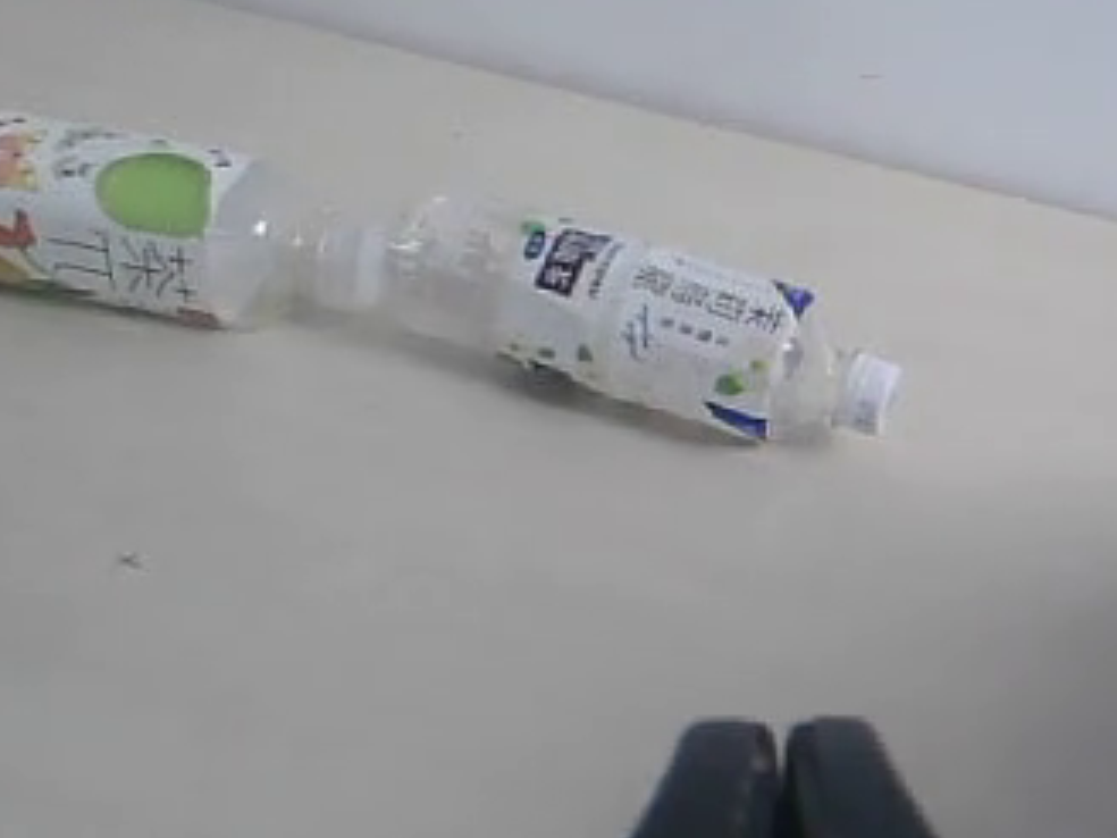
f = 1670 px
A straight line from the white cap at <349, 253> to the bottle at <689, 338> would be 15.1 cm long.
End to end, the bottle at <689, 338> spans about 24.1 cm.
Side to side, the width of the bottle at <689, 338> is about 6.0 cm.
